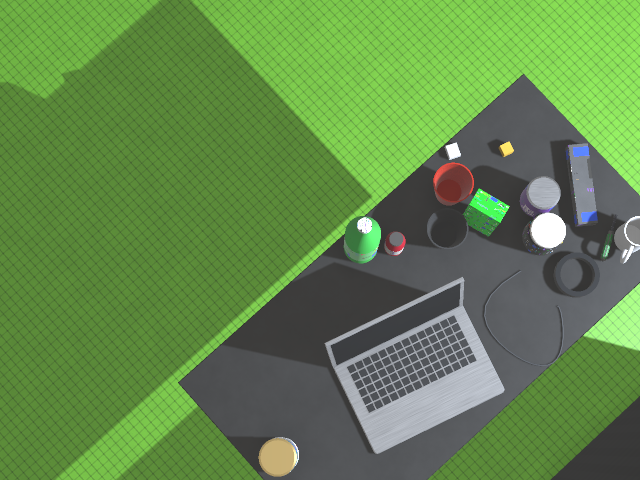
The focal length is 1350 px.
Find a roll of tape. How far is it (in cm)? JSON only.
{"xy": [594, 272], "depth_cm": 297.5}
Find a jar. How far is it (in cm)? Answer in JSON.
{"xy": [544, 234], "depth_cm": 290.2}
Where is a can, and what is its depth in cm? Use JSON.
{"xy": [278, 457], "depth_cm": 261.2}
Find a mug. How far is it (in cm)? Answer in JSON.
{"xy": [628, 238], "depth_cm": 300.4}
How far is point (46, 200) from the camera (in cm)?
391.4
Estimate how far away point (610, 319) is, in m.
3.859
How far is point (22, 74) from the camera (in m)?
3.971
